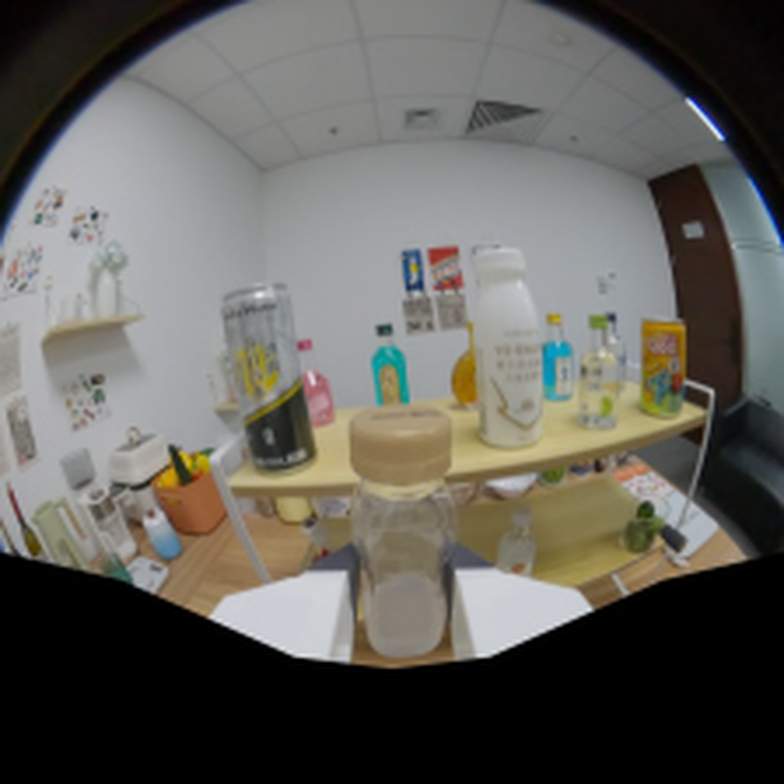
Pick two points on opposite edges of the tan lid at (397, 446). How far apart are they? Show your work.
Actual size ≈ 3.0 cm
Edge pixels: (351, 446), (449, 446)
Size in the image = 449 − 351 = 98 px
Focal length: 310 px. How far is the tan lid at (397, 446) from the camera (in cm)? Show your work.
Depth = focal length × actual size / size in the image = 310 × 3.0 / 98 = 9.5 cm
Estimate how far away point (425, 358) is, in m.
2.039
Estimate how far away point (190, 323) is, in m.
1.128
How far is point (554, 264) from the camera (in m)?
1.834
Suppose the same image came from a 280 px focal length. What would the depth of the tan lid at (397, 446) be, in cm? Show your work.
Depth = focal length × actual size / size in the image = 280 × 3.0 / 98 = 8.6 cm
